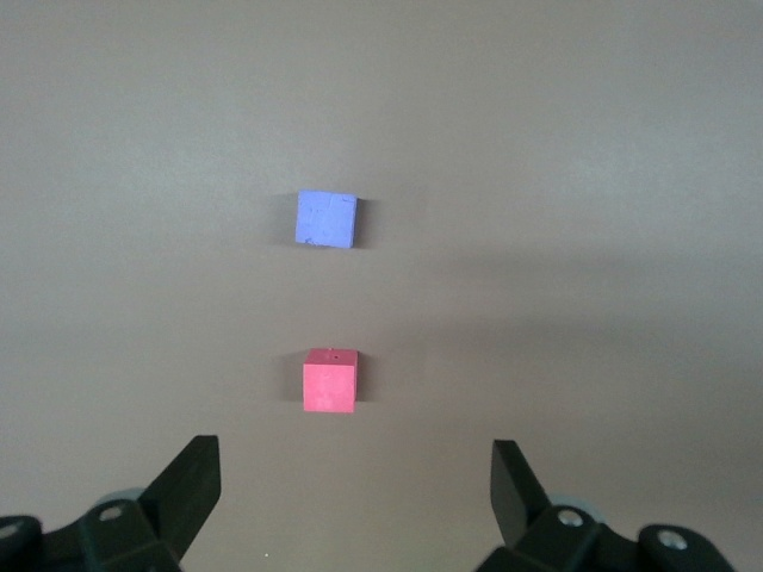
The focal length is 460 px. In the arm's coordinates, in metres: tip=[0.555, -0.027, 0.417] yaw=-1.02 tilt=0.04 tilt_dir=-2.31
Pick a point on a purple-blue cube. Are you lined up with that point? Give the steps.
Purple-blue cube: pixel (324, 219)
Going straight down, the gripper lands at: (373, 298)
Offset right in the picture ≈ -0.051 m
Offset up in the picture ≈ 0.097 m
Picture right, in the arm's axes = (cos(yaw), sin(yaw)) = (cos(-1.02), sin(-1.02)) = (0.523, -0.852)
Picture up, in the arm's axes = (-sin(yaw), cos(yaw)) = (0.852, 0.523)
Move = offset right * picture right + offset up * picture up = -0.051 * (0.523, -0.852) + 0.097 * (0.852, 0.523) = (0.056, 0.094) m
Target = tip + move = (0.555, -0.027) + (0.056, 0.094) = (0.611, 0.067) m
Length of the move = sqrt(0.056^2 + 0.094^2) = 0.109 m
Lined up (within 0.02 m)? 0.109 >= 0.02, so no
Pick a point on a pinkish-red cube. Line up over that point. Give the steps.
Pinkish-red cube: pixel (330, 379)
Going straight down, the gripper lands at: (373, 298)
Offset right in the picture ≈ -0.052 m
Offset up in the picture ≈ -0.088 m
Picture right, in the arm's axes = (cos(yaw), sin(yaw)) = (cos(-1.02), sin(-1.02)) = (0.523, -0.852)
Picture up, in the arm's axes = (-sin(yaw), cos(yaw)) = (0.852, 0.523)
Move = offset right * picture right + offset up * picture up = -0.052 * (0.523, -0.852) + (-0.088) * (0.852, 0.523) = (-0.102, -0.002) m
Target = tip + move = (0.555, -0.027) + (-0.102, -0.002) = (0.453, -0.029) m
Length of the move = sqrt((-0.102)^2 + (-0.002)^2) = 0.102 m
Lined up already (within 0.02 m)? 0.102 >= 0.02, so no
